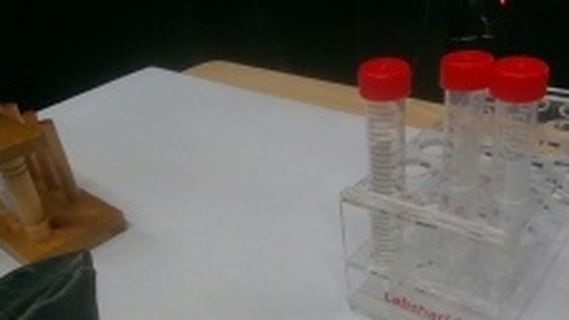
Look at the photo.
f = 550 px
Operator: Can you estimate how wide the red cap at pixel x=386, y=74 actually is? Tell me briefly.
Robot: I'd put it at 21 millimeters.
Operator: How far back from the lens is the wooden rack at pixel x=59, y=222? Tell me briefly.
Robot: Roughly 365 millimeters.
Operator: Can you measure the red cap at pixel x=386, y=74 to the wooden rack at pixel x=59, y=222? Tell me briefly.
Robot: I'd say 254 millimeters.
Operator: What's the distance from my viewpoint to the red cap at pixel x=386, y=74? Tell me briefly.
Robot: It's 214 millimeters away.
